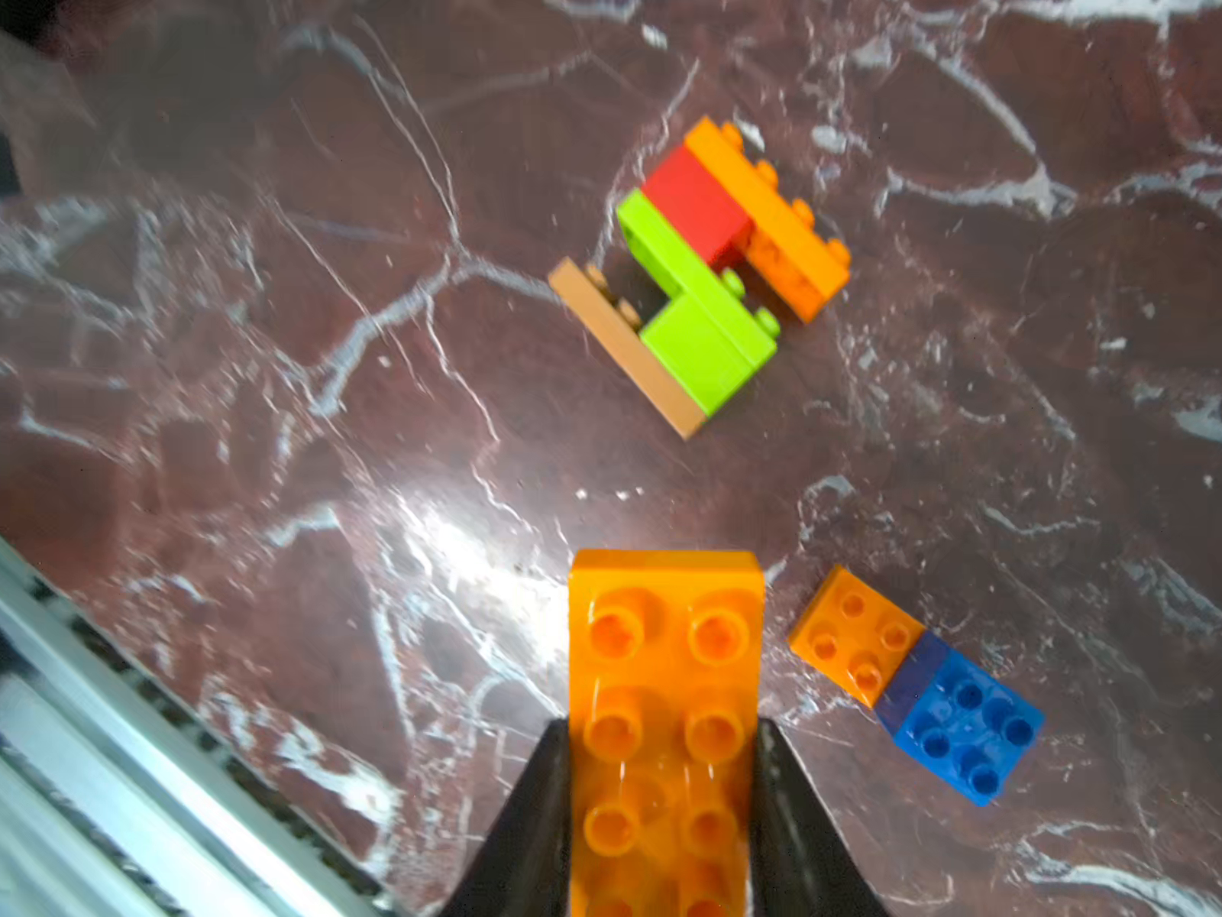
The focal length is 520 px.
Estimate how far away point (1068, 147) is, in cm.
17.7
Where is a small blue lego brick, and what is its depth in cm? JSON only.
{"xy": [962, 724], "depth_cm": 15.1}
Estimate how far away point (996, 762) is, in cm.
14.9
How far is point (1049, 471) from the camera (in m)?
0.177
